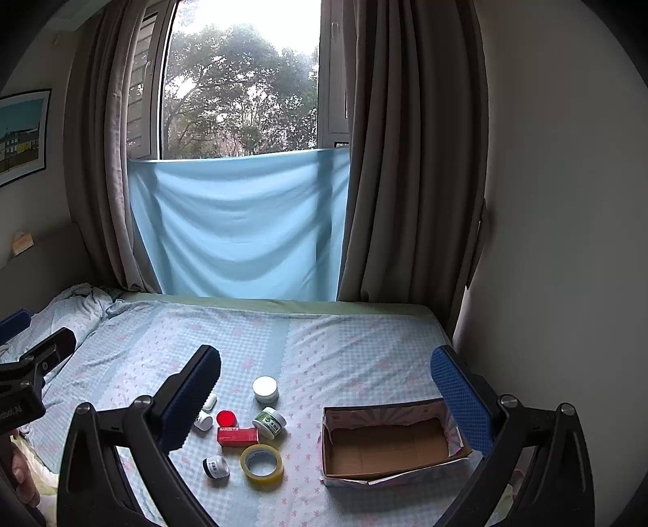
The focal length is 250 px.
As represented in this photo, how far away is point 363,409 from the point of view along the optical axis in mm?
500

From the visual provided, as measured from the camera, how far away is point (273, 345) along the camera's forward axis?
0.809m

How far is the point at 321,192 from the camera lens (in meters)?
1.067

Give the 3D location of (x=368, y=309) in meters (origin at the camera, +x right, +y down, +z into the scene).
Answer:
(0.175, 0.133, 0.989)

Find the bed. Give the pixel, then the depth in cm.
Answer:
[344, 352], 78.9 cm

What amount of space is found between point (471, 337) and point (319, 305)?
67.4 centimetres

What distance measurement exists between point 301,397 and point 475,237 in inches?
33.33

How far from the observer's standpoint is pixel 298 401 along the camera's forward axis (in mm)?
622

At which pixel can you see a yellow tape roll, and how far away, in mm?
(261, 463), 449 mm

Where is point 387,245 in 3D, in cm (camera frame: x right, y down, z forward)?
(24.9, -12.2, 95.7)

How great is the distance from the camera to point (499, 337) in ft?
2.339

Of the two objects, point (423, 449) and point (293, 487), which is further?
point (423, 449)

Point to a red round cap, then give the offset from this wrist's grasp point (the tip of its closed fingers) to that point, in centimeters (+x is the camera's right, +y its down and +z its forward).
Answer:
[226, 417], offset (-25.1, 32.0, 39.3)

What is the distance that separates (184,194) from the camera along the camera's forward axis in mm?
1062

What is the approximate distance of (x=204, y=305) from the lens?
984 millimetres

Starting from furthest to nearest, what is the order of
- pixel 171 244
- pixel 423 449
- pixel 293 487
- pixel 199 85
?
pixel 171 244 > pixel 199 85 > pixel 423 449 > pixel 293 487

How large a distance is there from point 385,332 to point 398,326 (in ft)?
0.203

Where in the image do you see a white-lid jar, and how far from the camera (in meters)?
[265,388], 0.613 meters

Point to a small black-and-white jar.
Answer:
(215, 467)

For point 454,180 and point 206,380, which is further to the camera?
point 454,180

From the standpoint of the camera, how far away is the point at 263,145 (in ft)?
3.295

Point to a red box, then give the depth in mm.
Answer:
(238, 436), 477 mm

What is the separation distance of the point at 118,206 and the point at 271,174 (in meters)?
0.766
